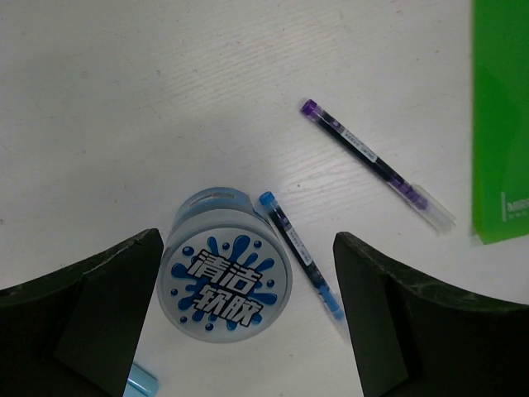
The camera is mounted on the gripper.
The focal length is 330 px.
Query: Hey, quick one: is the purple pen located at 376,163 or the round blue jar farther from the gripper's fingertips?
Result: purple pen
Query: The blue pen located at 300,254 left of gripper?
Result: no
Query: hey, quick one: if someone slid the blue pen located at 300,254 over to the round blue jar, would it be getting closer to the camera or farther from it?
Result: closer
